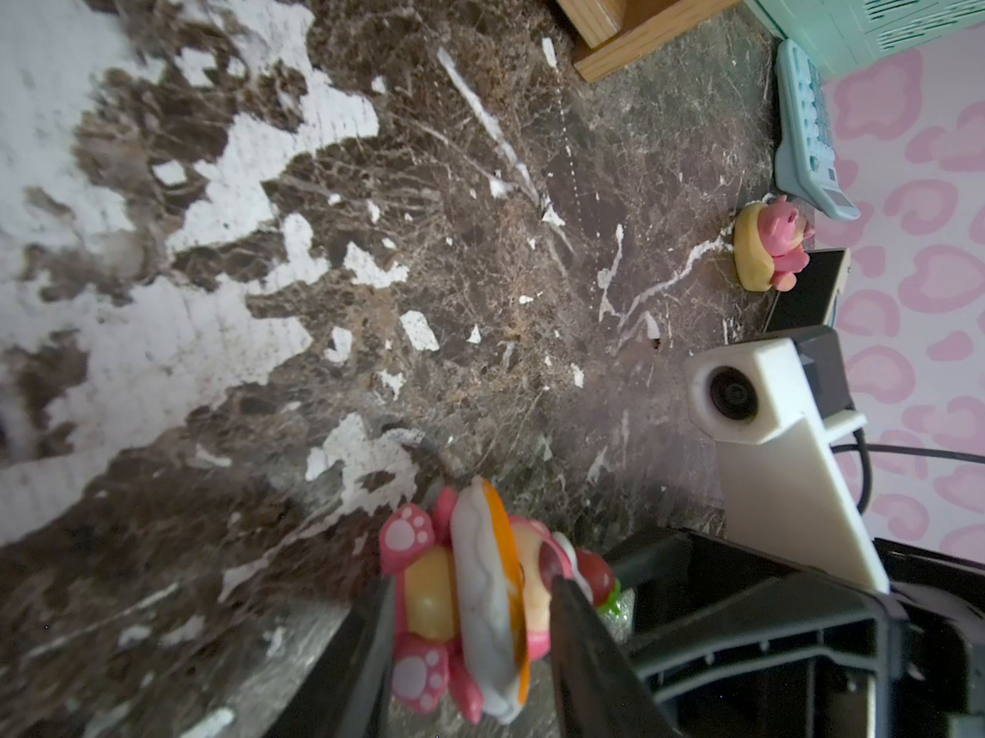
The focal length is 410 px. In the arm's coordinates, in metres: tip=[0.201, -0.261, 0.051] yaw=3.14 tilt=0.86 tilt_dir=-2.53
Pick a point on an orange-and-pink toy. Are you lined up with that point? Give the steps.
Orange-and-pink toy: at (470, 562)
Where the gripper would land if lowered vertically: (476, 601)
Offset right in the image ≈ 0.001 m
Offset up in the image ≈ 0.008 m
Image right, in the arm's axes = (cos(yaw), sin(yaw)) = (cos(3.14), sin(3.14)) = (-1.000, 0.002)
Image up, in the arm's axes = (-sin(yaw), cos(yaw)) = (-0.002, -1.000)
Move = offset right × image right + offset up × image up = 0.001 × (-1.000, 0.002) + 0.008 × (-0.002, -1.000) = (-0.001, -0.008) m
New position = tip + move = (0.201, -0.261) + (-0.001, -0.008) = (0.200, -0.269) m
Length of the move = √((-0.001)² + (-0.008)²) = 0.008 m
Lined up (within 0.02 m)? 0.008 < 0.02, so yes
